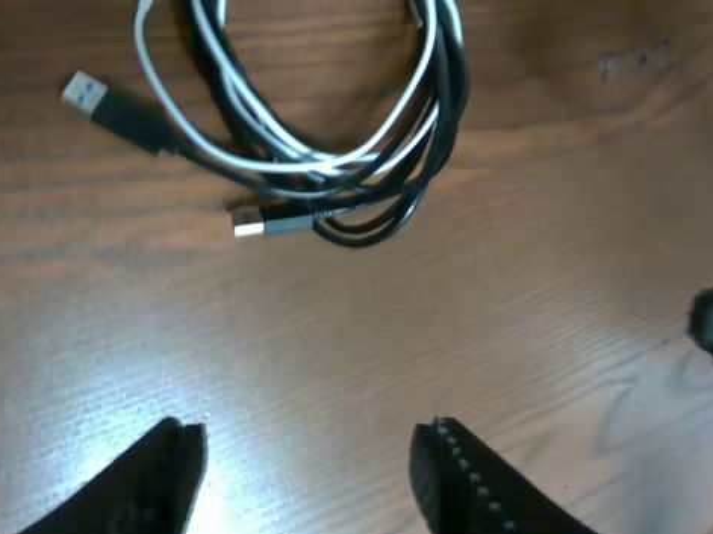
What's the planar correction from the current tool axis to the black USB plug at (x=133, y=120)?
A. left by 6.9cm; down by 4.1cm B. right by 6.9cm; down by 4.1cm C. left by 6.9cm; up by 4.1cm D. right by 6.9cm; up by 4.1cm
C.
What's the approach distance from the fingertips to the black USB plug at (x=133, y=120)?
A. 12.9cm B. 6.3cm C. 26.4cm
A.
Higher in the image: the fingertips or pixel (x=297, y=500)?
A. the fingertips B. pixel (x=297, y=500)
A.
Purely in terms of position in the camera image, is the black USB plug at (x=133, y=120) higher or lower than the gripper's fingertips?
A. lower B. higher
B.
